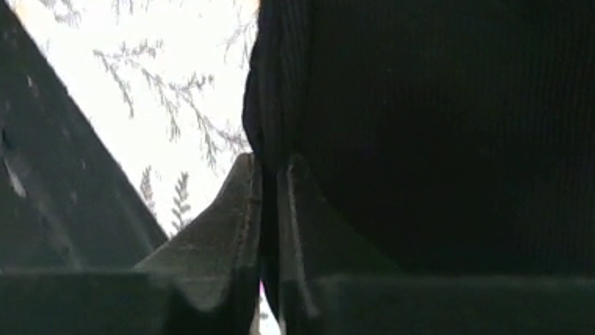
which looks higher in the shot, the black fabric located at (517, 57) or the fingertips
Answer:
The black fabric located at (517, 57) is higher in the shot.
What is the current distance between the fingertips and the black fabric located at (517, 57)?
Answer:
The fingertips are 6.5 centimeters from the black fabric located at (517, 57).
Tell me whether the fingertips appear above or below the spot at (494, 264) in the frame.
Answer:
The fingertips appear above the spot at (494, 264) in the frame.
